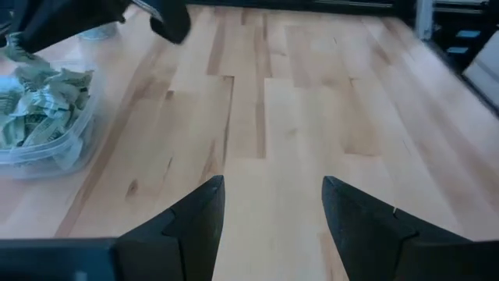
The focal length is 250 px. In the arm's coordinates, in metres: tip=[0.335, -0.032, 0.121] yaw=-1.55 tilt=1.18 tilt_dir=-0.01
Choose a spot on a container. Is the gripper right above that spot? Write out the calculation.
Container: at (30, 162)
Spot straight below the gripper: below the image
Gap right in the image ≈ -0.203 m
Gap up in the image ≈ 0.085 m
Image right, in the arm's axes = (cos(yaw), sin(yaw)) = (cos(-1.55), sin(-1.55)) = (0.021, -1.000)
Image up, in the arm's axes = (-sin(yaw), cos(yaw)) = (1.000, 0.021)
Move = gap right × image right + gap up × image up = -0.203 × (0.021, -1.000) + 0.085 × (1.000, 0.021) = (0.081, 0.205) m
Goal = tip + move = (0.335, -0.032) + (0.081, 0.205) = (0.416, 0.173) m
Length of the move = √(0.081² + 0.205²) = 0.220 m
Lined up (within 0.02 m)? 0.220 ≥ 0.02, so no
